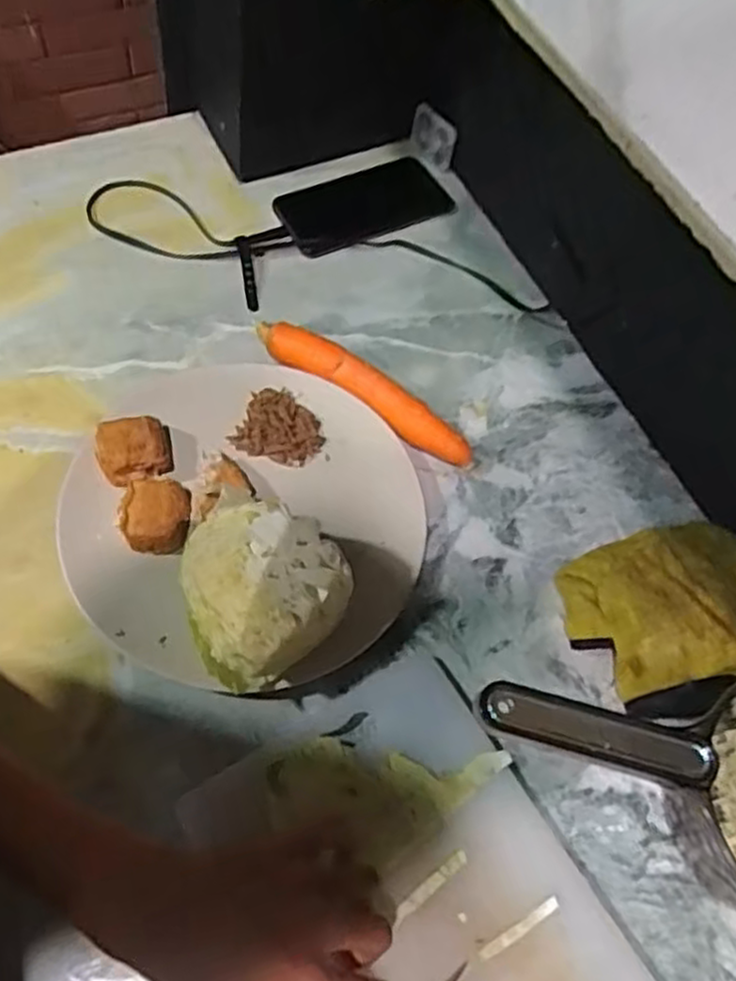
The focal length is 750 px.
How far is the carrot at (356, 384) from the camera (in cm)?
58.2
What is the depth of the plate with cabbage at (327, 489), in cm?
51.0
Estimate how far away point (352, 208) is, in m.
0.68
